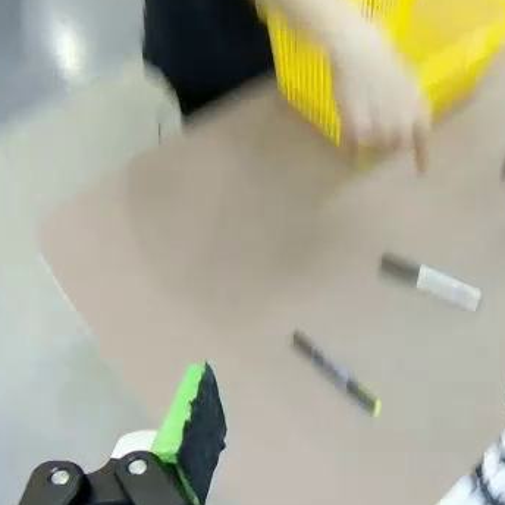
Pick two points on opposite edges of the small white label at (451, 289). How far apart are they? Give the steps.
Real span ≈ 8.6 cm
Opposite edges: (419, 275), (479, 302)
Span in pixels = √((479 - 419)² + (302 - 275)²) = 66 px
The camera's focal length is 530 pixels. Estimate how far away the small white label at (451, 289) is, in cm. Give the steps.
Depth = focal length × real span / span in pixels = 530 × 8.6 / 66 = 69.1 cm
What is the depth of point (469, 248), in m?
0.693
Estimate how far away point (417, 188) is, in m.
0.732
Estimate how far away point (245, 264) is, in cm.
64.4
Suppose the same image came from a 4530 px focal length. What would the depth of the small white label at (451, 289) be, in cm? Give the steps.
Depth = focal length × real span / span in pixels = 4530 × 8.6 / 66 = 590.3 cm
